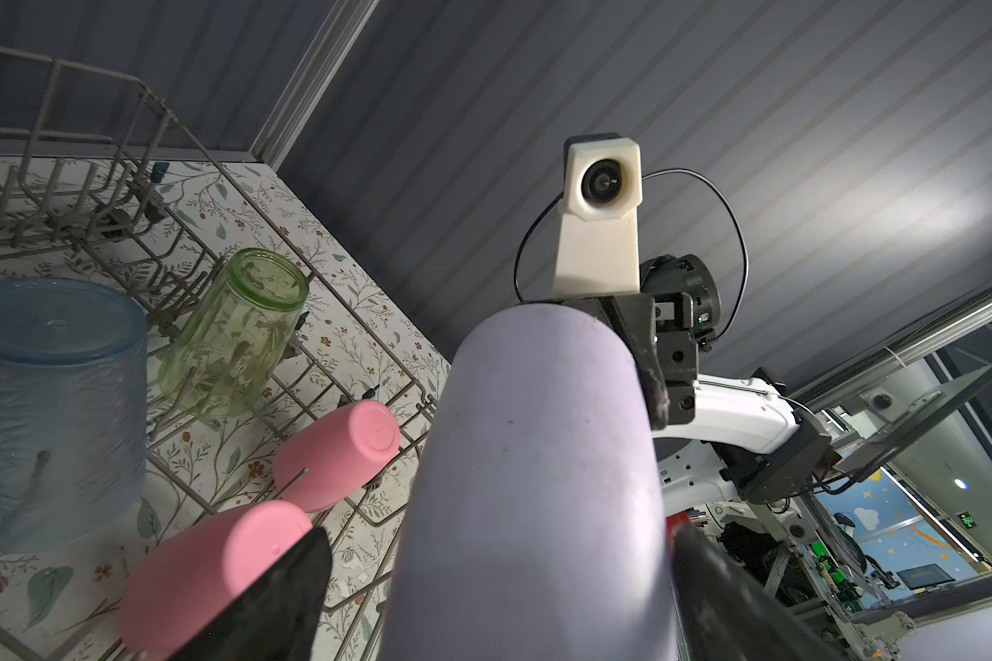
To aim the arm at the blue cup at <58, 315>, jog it 22.7 cm to the left and 0.9 cm up.
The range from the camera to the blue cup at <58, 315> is 19.1 cm.
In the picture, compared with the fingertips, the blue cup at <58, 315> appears higher.
